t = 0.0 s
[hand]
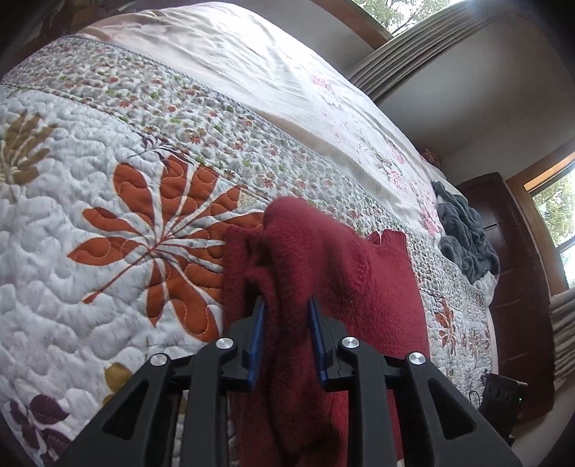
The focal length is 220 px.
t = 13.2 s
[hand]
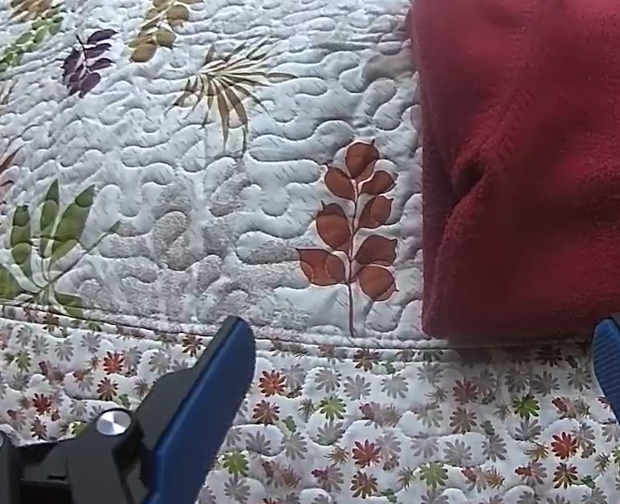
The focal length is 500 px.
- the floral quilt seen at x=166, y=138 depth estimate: 328 mm
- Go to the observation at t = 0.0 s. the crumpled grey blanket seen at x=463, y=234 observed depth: 758 mm
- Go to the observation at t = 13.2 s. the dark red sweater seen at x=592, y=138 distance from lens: 214 mm
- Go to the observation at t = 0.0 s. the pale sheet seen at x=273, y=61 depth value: 459 mm
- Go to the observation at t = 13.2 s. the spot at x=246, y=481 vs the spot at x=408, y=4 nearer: The spot at x=246, y=481
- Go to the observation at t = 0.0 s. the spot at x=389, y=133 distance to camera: 802 mm
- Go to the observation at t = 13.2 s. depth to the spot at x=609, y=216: 208 mm
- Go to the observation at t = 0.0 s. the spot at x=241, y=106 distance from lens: 281 mm
